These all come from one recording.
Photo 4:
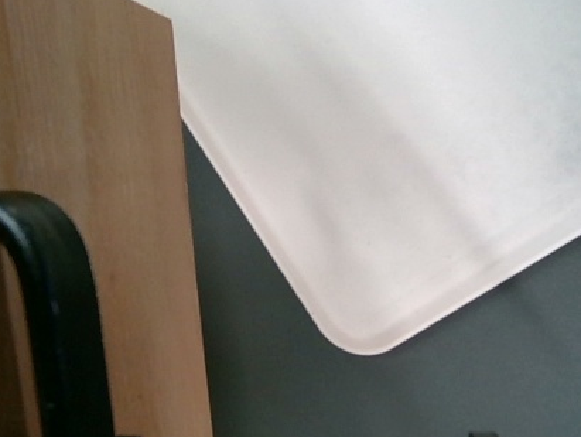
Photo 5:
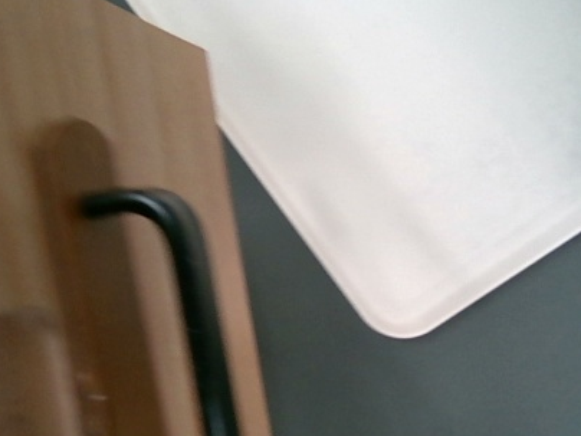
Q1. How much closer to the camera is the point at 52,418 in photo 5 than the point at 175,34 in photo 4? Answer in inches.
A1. 9.3

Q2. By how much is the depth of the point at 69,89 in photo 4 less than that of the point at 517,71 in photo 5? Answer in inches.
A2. 7.2

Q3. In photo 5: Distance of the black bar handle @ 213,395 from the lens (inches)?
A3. 5.8

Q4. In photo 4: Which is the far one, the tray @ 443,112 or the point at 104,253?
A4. tray @ 443,112

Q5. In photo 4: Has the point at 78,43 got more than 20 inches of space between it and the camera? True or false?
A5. False

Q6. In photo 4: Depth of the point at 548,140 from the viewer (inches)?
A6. 11.6

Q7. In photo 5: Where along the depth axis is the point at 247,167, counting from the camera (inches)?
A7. 16.8

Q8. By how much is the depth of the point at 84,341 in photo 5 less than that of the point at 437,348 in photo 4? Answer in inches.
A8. 6.6

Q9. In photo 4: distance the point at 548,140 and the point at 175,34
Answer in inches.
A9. 9.8

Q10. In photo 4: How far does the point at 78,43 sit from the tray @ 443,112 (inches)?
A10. 8.1

